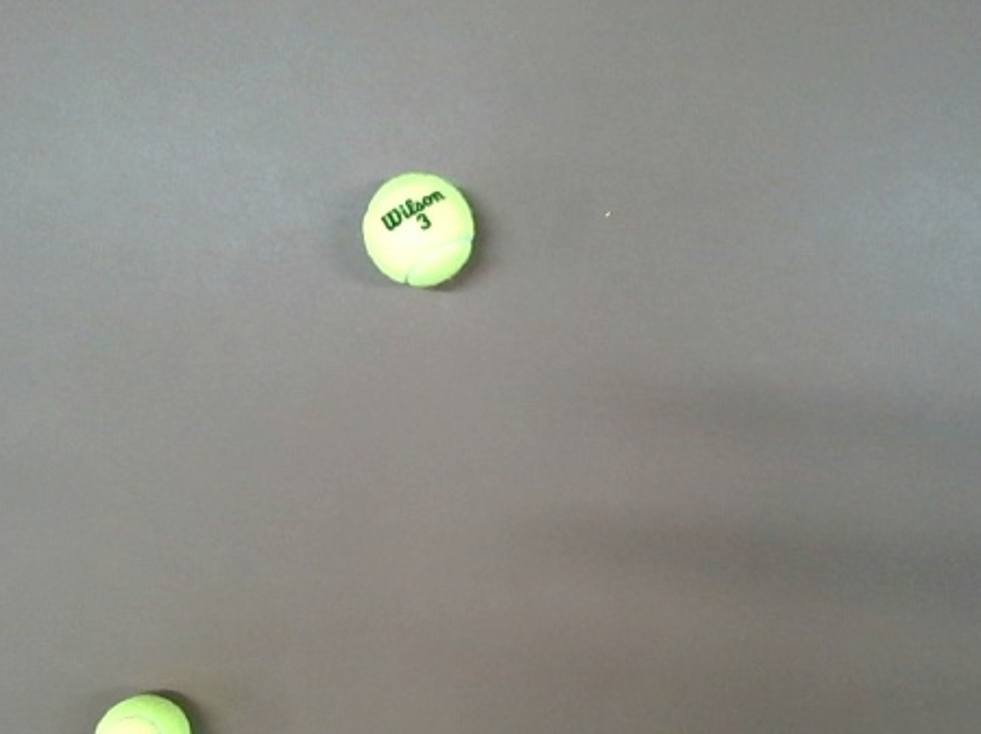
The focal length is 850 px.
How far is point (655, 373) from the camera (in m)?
0.58
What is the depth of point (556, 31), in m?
0.54
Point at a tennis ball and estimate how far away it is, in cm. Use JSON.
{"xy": [415, 227], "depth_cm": 51.2}
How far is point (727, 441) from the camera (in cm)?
59.4
